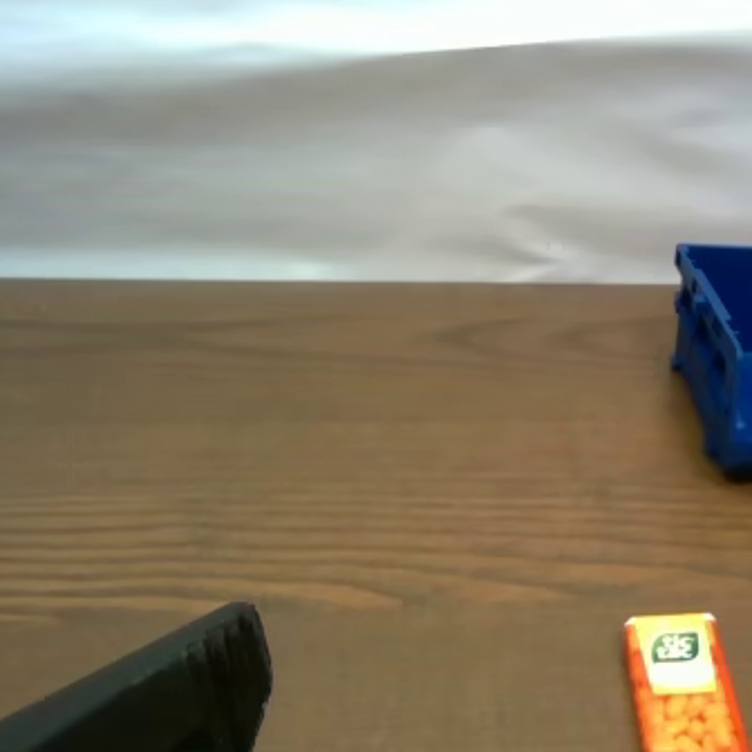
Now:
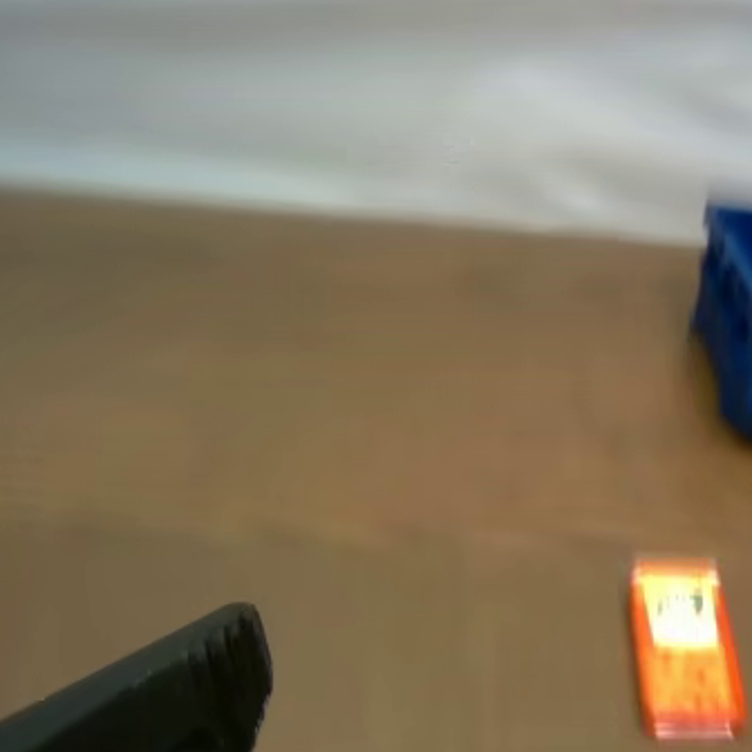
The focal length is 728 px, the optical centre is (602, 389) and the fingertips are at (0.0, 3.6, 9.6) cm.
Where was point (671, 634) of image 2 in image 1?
[667, 675]
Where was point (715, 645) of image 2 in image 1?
[713, 683]
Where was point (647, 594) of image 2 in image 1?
[641, 635]
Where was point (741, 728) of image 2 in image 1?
out of view
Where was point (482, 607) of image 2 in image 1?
[477, 664]
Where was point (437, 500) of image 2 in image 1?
[427, 560]
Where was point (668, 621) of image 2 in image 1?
[663, 661]
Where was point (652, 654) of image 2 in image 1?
[650, 697]
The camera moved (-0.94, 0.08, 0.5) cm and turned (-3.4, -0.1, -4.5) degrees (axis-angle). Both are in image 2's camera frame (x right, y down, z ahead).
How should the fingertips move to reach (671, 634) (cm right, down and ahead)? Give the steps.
Same point in image 1: (667, 675)
Lens distortion: small
With the camera's turn undone = (667, 675) rotated by (3.4, 0.1, 4.5) degrees = (646, 630)
Shift in x = 646 - 671 = -25 px
Pixels from centre = 646 - 602 = 44 px
Depth = (focal length × move right - pixels from centre × move ahead) / shift = (728 × (-0.94) - 44 × 0.5) / (-25) = (-684.32 - 22) / (-25) = -706.32 / (-25) = 28.3 cm
Right of the camera = (x - centre x) × depth / focal length = (671 - 602) × 28.3 / 728 = 2.7 cm
Down from the camera = (y - centre y) × depth / focal length = (634 - 389) × 28.3 / 728 = 9.5 cm
Offset = (right, down, depth) - fingertips = (2.7, 9.5, 28.3) - (0.0, 3.6, 9.6) = (2.7, 5.9, 18.7) cm
Between the fingers? no
